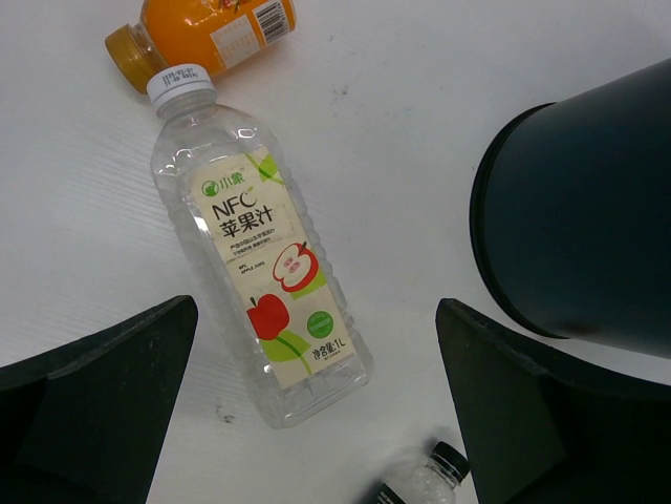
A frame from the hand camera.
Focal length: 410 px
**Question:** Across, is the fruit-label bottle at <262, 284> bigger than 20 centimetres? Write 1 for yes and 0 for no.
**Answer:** 0

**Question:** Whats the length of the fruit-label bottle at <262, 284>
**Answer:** 22.3 centimetres.

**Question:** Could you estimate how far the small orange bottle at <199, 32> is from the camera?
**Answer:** 24.5 centimetres.

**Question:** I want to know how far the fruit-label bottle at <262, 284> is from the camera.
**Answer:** 23.5 centimetres.

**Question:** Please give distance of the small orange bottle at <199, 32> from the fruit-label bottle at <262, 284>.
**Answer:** 15.6 centimetres.

